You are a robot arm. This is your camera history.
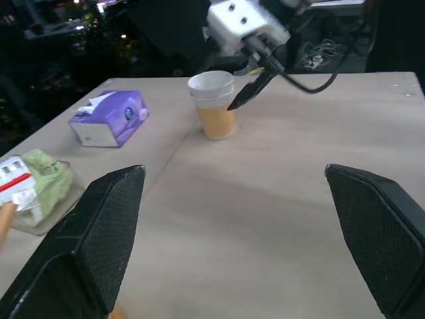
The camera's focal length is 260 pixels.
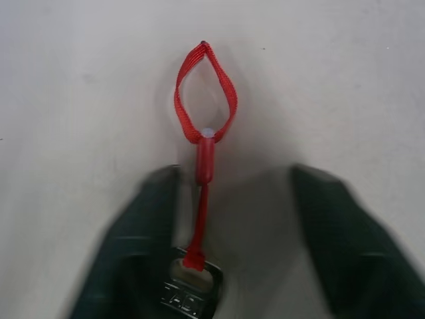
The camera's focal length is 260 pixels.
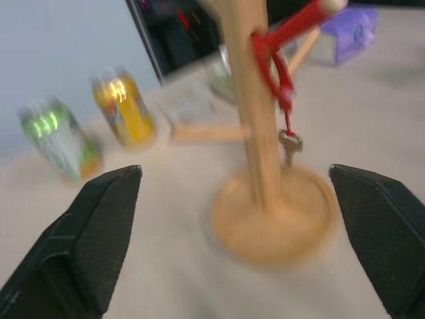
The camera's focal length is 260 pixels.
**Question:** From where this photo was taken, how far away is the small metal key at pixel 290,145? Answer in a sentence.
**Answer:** The depth is 21 cm.

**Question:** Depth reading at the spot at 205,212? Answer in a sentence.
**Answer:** I'd say 31 cm.

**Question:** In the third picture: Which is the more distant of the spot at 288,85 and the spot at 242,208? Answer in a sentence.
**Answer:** The spot at 242,208 lies farther out.

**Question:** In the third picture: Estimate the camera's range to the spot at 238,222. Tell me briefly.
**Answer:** 27 cm or so.

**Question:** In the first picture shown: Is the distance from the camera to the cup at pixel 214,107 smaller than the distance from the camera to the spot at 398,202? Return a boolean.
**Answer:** False

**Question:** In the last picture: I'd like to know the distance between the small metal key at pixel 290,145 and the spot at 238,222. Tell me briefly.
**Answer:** Around 10 cm, point to point.

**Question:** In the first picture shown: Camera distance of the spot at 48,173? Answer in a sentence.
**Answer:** It's roughly 39 cm from the lens.

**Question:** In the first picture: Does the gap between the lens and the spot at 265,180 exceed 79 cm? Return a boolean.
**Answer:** False

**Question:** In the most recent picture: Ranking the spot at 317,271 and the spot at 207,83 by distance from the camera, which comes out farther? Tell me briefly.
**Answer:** Farther: the spot at 207,83

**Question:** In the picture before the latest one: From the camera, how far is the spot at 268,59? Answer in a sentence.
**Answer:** It's 12 cm away.

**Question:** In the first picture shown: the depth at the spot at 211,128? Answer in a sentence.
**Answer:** That's 45 cm.

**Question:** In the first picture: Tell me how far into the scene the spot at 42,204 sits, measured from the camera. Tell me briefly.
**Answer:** 35 cm from the camera.

